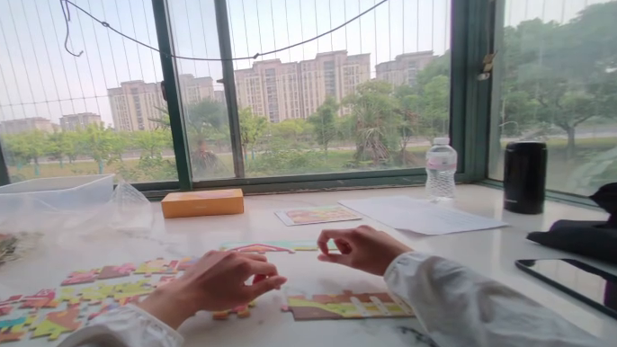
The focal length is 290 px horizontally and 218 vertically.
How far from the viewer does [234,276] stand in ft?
1.107

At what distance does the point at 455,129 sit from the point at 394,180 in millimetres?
294

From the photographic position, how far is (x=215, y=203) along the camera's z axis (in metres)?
0.756

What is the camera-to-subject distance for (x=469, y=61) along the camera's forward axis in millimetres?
1072

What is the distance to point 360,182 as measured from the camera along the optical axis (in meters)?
1.127

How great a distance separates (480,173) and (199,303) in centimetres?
110.6

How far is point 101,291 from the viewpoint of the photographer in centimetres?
36.1

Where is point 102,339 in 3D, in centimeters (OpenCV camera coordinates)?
(-18.5, 20.4, 22.6)

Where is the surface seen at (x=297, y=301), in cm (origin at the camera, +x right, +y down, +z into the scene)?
(-1.8, 21.6, 38.4)

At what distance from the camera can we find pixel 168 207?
2.330 ft

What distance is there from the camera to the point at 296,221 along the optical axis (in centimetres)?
70.5

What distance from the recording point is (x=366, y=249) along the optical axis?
0.425 meters

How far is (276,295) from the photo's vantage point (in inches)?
15.57

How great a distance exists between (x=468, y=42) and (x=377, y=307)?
1085 millimetres

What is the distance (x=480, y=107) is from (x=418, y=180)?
359 millimetres

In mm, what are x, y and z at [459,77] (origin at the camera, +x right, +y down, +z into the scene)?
(461, -416, 1089)
